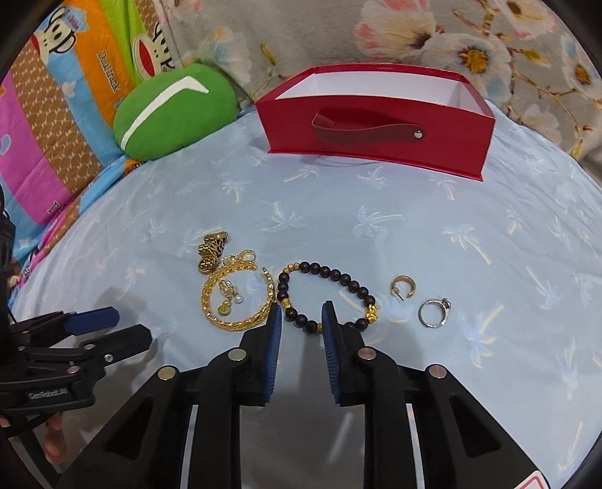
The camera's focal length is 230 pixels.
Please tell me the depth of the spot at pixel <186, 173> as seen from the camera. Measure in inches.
That's 13.9 in.

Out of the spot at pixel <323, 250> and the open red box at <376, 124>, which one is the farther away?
The open red box at <376, 124> is more distant.

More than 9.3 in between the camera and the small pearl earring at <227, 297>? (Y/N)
N

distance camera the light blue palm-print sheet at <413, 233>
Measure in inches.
The camera is 7.4 in from the light blue palm-print sheet at <413, 233>.

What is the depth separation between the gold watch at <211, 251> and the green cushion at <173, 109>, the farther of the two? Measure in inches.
Close to 9.8 in.

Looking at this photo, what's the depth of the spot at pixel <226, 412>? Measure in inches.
Looks like 2.0 in.

